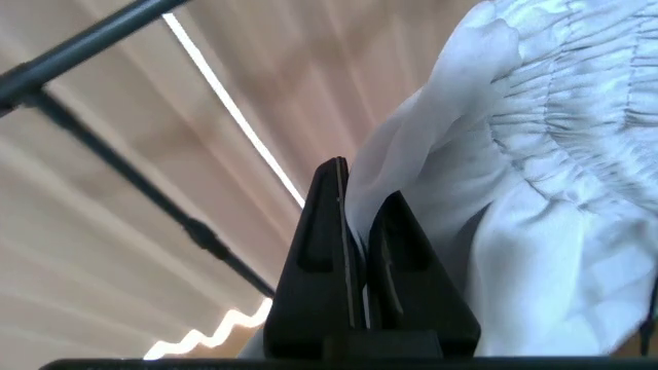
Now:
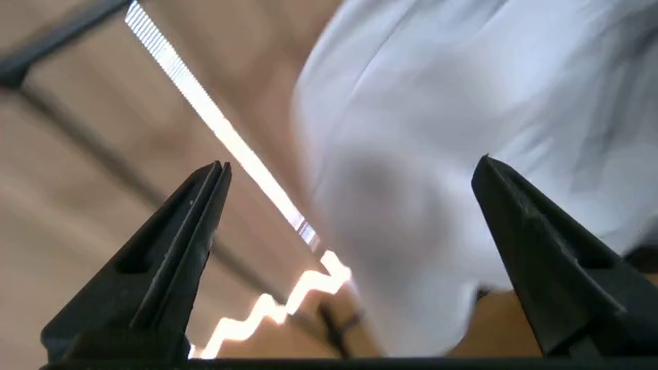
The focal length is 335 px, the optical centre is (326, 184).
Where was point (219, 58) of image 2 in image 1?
[246, 60]
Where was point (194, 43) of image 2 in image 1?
[222, 45]
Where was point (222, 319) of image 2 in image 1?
[232, 308]
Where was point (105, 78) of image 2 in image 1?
[130, 76]
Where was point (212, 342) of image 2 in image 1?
[221, 329]
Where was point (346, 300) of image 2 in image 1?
hidden
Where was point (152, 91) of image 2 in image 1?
[176, 91]
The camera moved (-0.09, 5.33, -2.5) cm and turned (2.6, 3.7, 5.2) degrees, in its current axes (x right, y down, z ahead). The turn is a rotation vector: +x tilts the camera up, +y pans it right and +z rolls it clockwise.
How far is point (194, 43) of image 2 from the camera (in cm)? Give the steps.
In image 1: (222, 45)
Lens distortion: small
With the camera's turn undone = (222, 45) rotated by (-2.6, -3.7, -5.2) degrees = (188, 70)
Shift in y = 70 - 43 = 27 px
Pixels from centre = 70 - 184 = -114 px
Depth = (focal length * move down - pixels from centre * move ahead) / shift = (335 * 5.33 - (-114) * (-2.5)) / 27 = (1785.55 - 285) / 27 = 1500.55 / 27 = 55.6 cm
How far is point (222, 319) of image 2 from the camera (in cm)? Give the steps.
In image 1: (232, 308)
Lens distortion: small
With the camera's turn undone = (232, 308) rotated by (-2.6, -3.7, -5.2) degrees = (219, 338)
Shift in y = 338 - 319 = 19 px
Pixels from centre = 338 - 184 = 154 px
Depth = (focal length * move down - pixels from centre * move ahead) / shift = (335 * 5.33 - 154 * (-2.5)) / 19 = (1785.55 - (-385)) / 19 = 2170.55 / 19 = 114.2 cm
